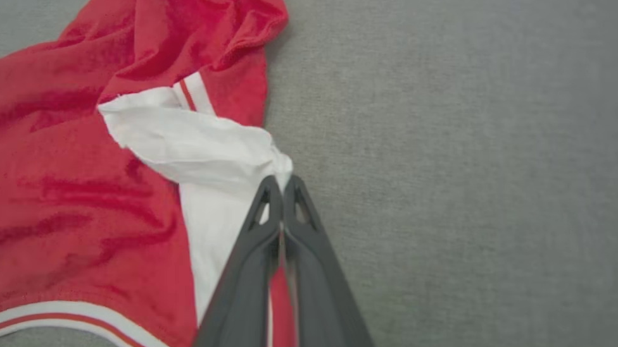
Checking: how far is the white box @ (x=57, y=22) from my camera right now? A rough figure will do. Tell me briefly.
I can't tell, because I don't see any white box.
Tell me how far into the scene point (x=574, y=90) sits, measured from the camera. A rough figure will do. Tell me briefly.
Around 21 cm.
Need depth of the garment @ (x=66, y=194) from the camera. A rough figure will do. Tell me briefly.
It's about 17 cm away.
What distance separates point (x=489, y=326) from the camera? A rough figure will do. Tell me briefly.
About 15 cm.
